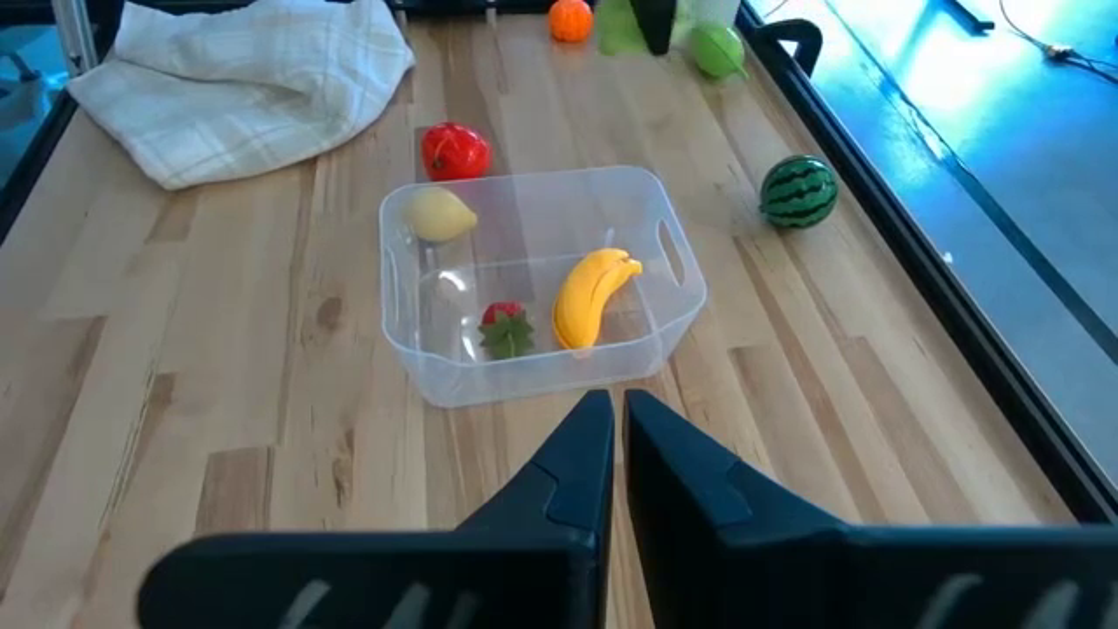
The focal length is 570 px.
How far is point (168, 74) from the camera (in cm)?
56.7
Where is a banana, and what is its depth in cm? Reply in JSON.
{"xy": [607, 268], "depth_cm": 42.1}
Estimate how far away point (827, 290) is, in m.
0.48
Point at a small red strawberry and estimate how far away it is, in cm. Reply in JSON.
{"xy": [507, 331], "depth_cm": 41.4}
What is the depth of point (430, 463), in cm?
36.1
